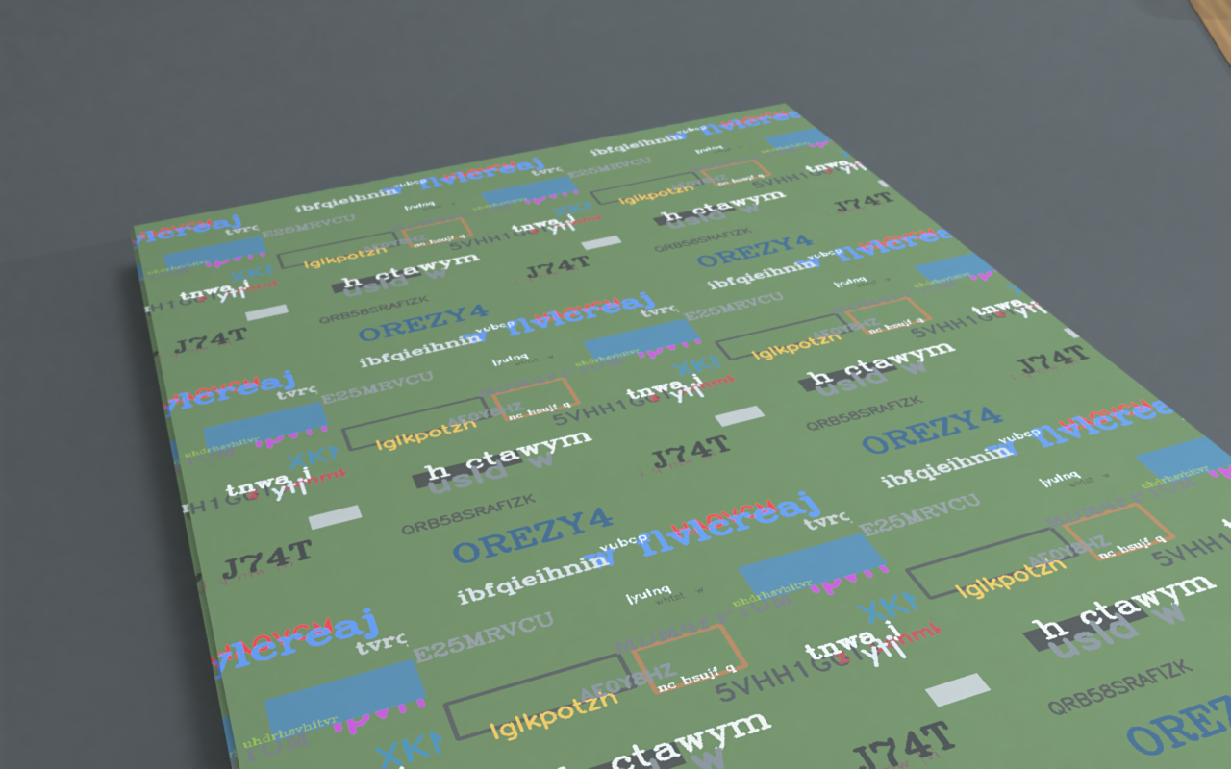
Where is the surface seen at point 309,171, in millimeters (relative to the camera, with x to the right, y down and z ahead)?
(-75, -52, 356)

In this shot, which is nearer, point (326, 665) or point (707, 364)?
point (326, 665)

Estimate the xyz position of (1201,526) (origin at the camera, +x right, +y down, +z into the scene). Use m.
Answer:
(0.087, 0.021, 0.213)

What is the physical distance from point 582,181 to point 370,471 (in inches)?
4.38

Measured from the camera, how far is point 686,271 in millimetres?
285

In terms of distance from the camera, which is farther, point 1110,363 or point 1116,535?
point 1110,363

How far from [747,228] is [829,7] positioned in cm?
16.8

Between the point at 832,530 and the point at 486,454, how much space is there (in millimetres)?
58

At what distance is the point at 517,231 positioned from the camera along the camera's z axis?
303 mm

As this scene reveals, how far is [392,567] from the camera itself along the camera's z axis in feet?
0.700

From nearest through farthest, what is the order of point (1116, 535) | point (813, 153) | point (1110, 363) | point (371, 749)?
point (371, 749) < point (1116, 535) < point (1110, 363) < point (813, 153)

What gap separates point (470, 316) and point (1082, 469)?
114 mm

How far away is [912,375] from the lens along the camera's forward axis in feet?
0.822

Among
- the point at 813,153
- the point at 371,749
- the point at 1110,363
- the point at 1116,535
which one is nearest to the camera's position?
the point at 371,749

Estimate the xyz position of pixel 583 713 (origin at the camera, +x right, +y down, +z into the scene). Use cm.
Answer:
(-0.4, 4.3, 18.7)

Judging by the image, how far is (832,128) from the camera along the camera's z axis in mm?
364

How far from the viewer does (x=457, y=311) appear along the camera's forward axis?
0.276m

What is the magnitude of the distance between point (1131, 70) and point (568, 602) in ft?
0.853

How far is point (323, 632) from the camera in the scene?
0.202 m

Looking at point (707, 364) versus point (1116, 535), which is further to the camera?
point (707, 364)

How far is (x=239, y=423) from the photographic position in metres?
0.247

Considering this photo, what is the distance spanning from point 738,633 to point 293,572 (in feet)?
0.218

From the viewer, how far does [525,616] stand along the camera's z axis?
203 mm
